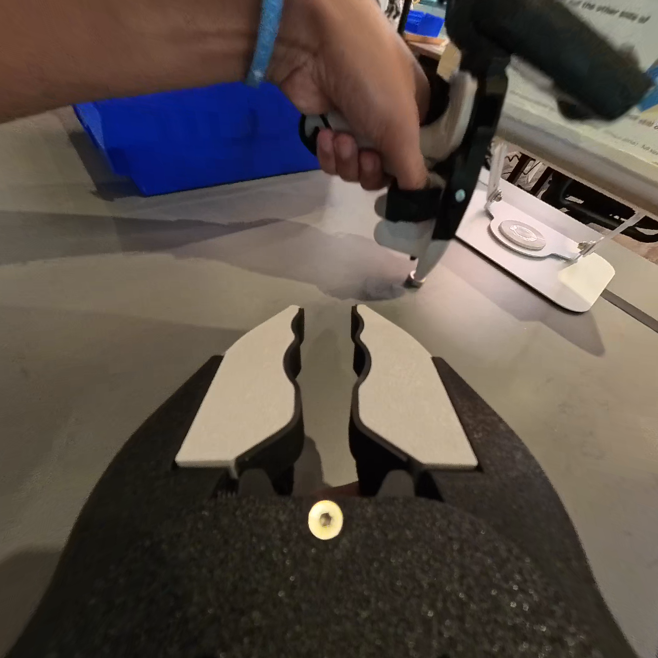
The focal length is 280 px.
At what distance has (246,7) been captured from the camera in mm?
141

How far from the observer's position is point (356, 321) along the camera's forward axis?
0.121 meters

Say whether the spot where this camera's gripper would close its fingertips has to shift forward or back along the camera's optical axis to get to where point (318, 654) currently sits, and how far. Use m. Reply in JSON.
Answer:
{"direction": "back", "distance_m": 0.107}

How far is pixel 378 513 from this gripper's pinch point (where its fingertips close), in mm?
103

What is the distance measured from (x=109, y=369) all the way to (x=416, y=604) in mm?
212

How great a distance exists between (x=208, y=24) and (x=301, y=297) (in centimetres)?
17.2

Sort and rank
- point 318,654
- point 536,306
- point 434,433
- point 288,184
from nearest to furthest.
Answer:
point 318,654 < point 434,433 < point 536,306 < point 288,184

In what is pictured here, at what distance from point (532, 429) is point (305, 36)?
0.969ft

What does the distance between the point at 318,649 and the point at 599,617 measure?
43 mm

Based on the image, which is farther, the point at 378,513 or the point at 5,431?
the point at 5,431

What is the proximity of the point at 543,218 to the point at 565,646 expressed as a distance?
55.0 centimetres

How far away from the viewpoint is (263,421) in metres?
0.071

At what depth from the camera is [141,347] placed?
19.5 cm

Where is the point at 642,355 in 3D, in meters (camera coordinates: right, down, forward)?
(0.319, 0.027, 0.280)

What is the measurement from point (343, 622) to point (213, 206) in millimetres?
350

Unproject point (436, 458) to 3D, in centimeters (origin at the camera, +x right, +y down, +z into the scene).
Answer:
(2.5, 3.0, 6.3)

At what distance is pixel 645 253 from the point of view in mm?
2110

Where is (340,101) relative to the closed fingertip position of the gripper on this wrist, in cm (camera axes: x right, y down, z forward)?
(0.8, -13.3, 2.9)

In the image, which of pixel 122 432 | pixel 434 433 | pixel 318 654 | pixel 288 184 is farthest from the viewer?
pixel 288 184

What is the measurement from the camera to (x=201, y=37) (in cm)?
14.7

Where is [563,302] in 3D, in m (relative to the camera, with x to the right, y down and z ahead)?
(0.259, -0.029, 0.305)

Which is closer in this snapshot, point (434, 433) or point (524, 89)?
point (434, 433)

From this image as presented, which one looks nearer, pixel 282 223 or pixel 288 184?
pixel 282 223

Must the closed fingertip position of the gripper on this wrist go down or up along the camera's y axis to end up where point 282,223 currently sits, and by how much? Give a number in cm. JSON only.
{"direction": "up", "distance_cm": 11.0}

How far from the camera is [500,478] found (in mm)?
60

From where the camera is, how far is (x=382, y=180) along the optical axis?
0.215 m

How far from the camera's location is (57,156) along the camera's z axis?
31.6cm
